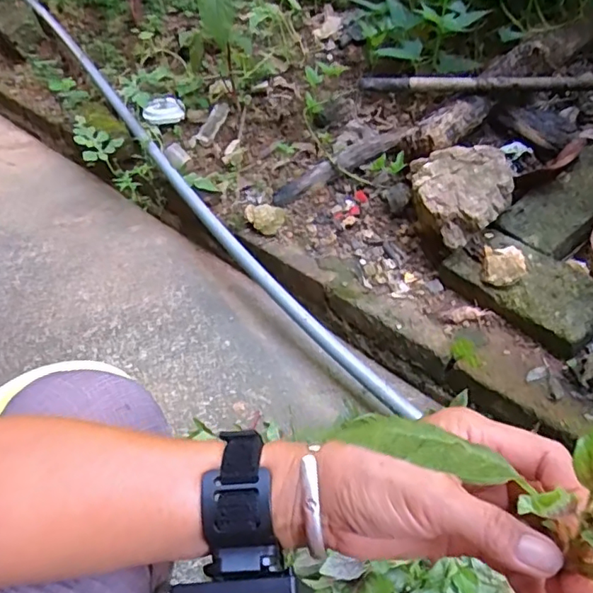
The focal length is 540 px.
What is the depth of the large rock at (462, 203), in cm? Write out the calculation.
Endpoints: (411, 183), (514, 183)
Actual size ≈ 16.5 cm
Apparent size = 514 − 411 = 103 px
Distance from the camera = focal length × actual size ÷ apparent size = 540 × 16.5 ÷ 103 = 86.5 cm
